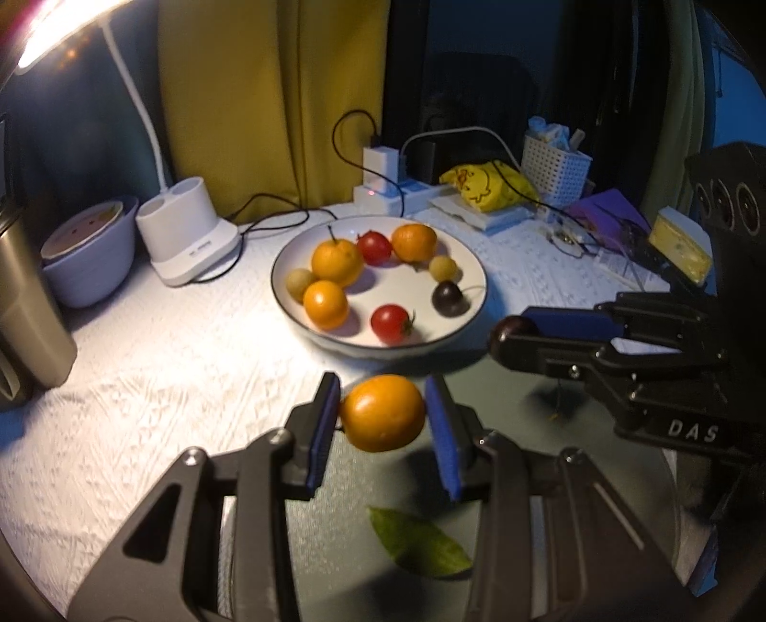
1. From this photo, how wide is the orange at [384, 411]?
Close to 3.3 centimetres.
2. Given the orange at [384, 411] and the red tomato at [373, 245], return the one closer to the camera.
The orange.
